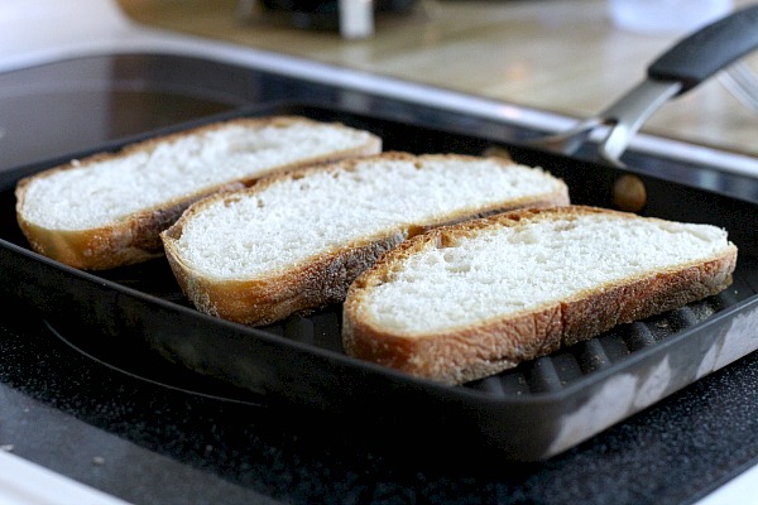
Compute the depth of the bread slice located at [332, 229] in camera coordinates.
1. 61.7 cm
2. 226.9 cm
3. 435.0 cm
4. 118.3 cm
1. 61.7 cm

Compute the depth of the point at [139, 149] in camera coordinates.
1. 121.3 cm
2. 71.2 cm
2. 71.2 cm

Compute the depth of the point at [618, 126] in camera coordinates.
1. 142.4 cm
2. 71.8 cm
2. 71.8 cm

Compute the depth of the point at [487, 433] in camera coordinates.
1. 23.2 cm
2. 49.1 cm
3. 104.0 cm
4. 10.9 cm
2. 49.1 cm

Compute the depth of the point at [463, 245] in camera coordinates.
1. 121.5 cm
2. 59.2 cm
2. 59.2 cm

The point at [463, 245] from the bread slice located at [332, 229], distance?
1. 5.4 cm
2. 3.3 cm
1. 5.4 cm

